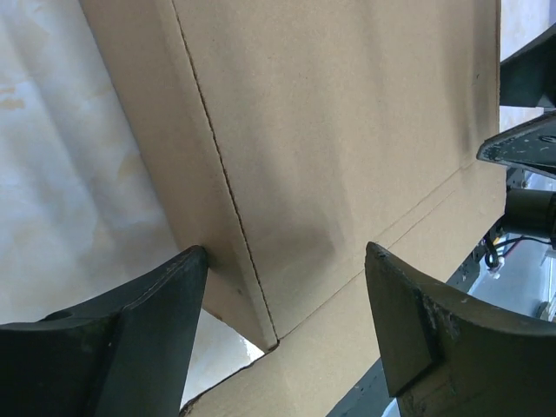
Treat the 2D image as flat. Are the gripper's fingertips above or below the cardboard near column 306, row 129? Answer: The gripper's fingertips appear below the cardboard near column 306, row 129 in the 2D image.
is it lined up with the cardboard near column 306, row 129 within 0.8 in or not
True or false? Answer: false
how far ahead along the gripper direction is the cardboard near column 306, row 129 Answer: 3.0 cm along the approach axis.
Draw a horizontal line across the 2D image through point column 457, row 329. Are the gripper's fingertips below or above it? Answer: In the 2D image, the gripper's fingertips are above point column 457, row 329.
